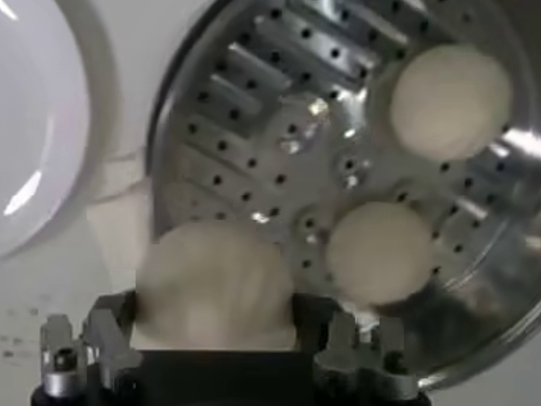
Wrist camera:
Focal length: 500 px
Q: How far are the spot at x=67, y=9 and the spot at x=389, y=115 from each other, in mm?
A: Approximately 288 millimeters
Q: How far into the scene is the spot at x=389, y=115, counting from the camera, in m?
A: Approximately 0.367 meters
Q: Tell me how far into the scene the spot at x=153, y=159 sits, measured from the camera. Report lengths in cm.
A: Approximately 31.9 centimeters
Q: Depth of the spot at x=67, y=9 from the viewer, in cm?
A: Approximately 41.6 centimeters
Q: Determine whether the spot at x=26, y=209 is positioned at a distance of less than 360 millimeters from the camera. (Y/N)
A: N
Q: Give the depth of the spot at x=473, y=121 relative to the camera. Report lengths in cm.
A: Approximately 33.8 centimeters
